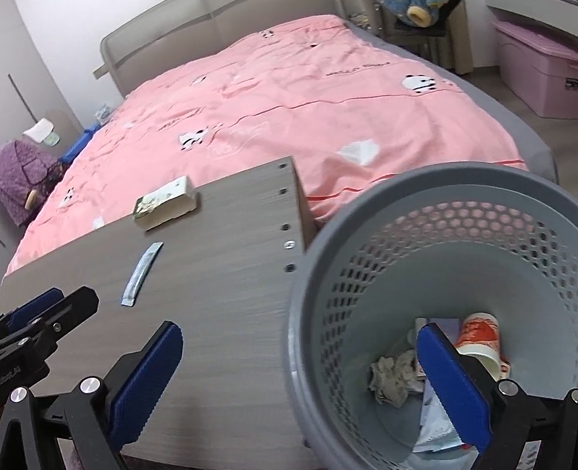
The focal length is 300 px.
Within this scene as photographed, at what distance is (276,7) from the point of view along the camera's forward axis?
1.657m

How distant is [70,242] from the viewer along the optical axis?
416 mm

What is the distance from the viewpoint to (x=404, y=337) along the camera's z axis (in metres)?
0.374

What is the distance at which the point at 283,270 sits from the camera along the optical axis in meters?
0.237

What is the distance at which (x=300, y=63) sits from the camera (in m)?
0.916

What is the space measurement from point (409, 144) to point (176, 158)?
0.483 m

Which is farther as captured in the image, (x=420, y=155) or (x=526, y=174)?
(x=420, y=155)

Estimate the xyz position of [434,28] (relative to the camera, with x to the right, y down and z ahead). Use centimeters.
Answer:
(69.6, -101.7, 103.7)

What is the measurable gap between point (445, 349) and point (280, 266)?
0.547 feet

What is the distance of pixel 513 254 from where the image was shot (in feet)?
0.754

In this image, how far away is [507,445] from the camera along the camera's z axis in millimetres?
39

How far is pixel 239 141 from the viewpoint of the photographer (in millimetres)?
535

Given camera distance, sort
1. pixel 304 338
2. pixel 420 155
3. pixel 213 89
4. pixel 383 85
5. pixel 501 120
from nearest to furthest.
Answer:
pixel 304 338, pixel 420 155, pixel 501 120, pixel 383 85, pixel 213 89

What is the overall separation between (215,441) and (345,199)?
0.345m

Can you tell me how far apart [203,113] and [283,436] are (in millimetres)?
814

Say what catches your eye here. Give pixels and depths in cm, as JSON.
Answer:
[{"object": "green-and-white pack", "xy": [164, 202], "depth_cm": 32.0}, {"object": "slim blue-and-silver wrapper", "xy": [142, 274], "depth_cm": 28.5}, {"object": "pouch", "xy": [436, 430], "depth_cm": 24.3}, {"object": "grey perforated basket", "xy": [467, 173], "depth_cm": 21.3}, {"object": "red-and-white cup", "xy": [479, 339], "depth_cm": 26.7}]

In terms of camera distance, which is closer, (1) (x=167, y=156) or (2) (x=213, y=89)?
(1) (x=167, y=156)

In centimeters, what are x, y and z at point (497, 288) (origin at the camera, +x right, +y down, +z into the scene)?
(23.6, 5.9, 26.7)
